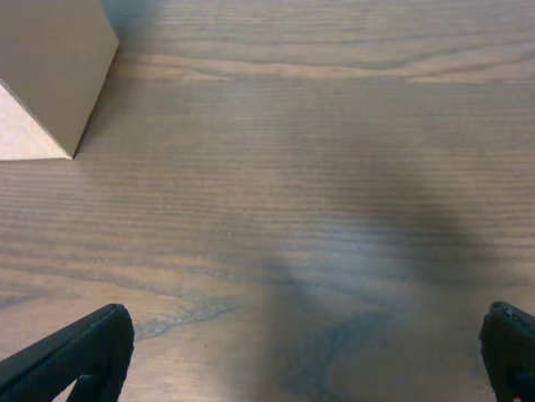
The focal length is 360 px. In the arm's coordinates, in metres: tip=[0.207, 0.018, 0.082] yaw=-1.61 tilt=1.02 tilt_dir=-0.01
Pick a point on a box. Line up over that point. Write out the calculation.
Box: at (32, 46)
Where the gripper would land: (310, 381)
Gap right in the picture: about -0.164 m
Gap up in the picture: about 0.169 m
Picture right, in the arm's axes = (cos(yaw), sin(yaw)) = (cos(-1.61), sin(-1.61)) = (-0.039, -0.999)
Picture up, in the arm's axes = (-sin(yaw), cos(yaw)) = (0.999, -0.039)
Move = gap right * picture right + gap up * picture up = -0.164 * (-0.039, -0.999) + 0.169 * (0.999, -0.039) = (0.175, 0.157) m
New position = tip + move = (0.207, 0.018) + (0.175, 0.157) = (0.382, 0.175) m
Distance to move = sqrt(0.175^2 + 0.157^2) = 0.235 m
Already lined up (within 0.02 m)? 0.235 >= 0.02, so no
